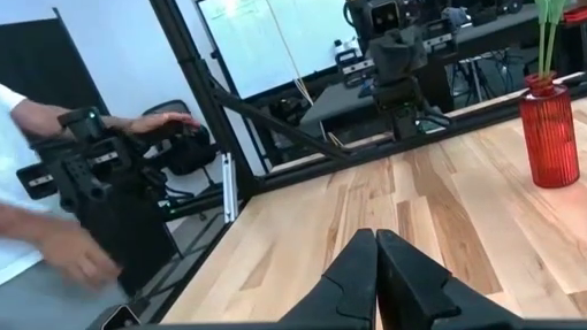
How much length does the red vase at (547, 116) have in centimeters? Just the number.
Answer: 13.0
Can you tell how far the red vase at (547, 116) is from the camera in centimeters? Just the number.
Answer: 42.1
